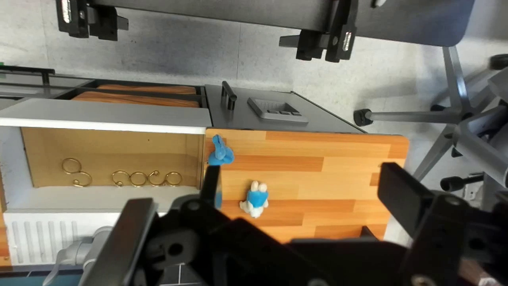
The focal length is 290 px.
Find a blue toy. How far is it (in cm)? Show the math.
Pixel: (221, 157)
Opposite edges: (221, 137), (221, 165)
Size in the image = 165 - 137 = 28 px
True size ≈ 4.9 cm
Distance from the camera = focal length × true size / size in the image = 290 × 4.9 / 28 = 50.8 cm
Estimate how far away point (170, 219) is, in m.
0.112
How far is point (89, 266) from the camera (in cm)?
47.2
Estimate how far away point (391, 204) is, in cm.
14.8
